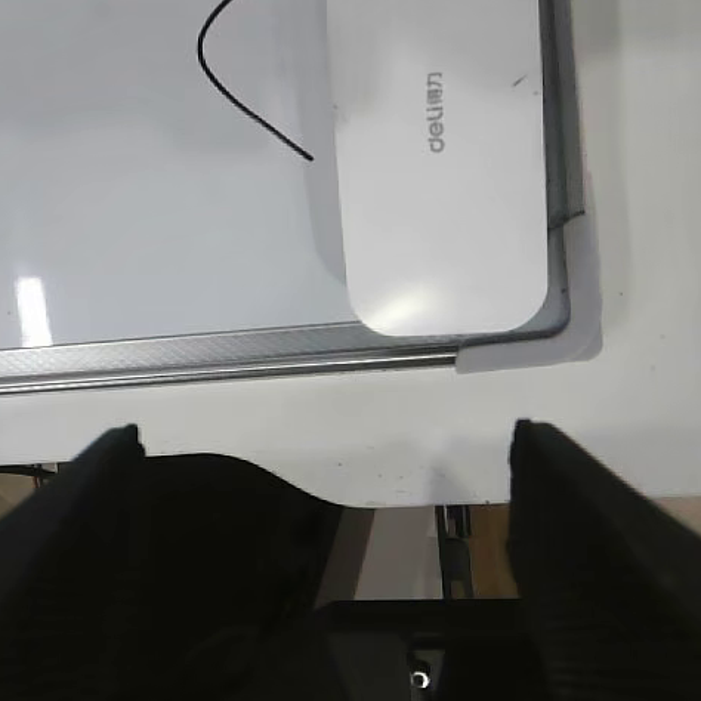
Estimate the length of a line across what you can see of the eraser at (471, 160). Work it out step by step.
True size ≈ 6.1 cm
Endpoints: (336, 165), (544, 158)
Apparent size = √((544 − 336)² + (165 − 158)²) = 208 px
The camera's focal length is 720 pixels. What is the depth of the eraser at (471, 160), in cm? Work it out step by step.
Depth = focal length × true size / apparent size = 720 × 6.1 / 208 = 21.1 cm
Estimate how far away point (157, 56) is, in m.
0.258
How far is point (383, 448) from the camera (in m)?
0.270
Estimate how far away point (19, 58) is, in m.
0.267
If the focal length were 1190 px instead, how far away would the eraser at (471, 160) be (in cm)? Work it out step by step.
Depth = focal length × true size / apparent size = 1190 × 6.1 / 208 = 34.9 cm
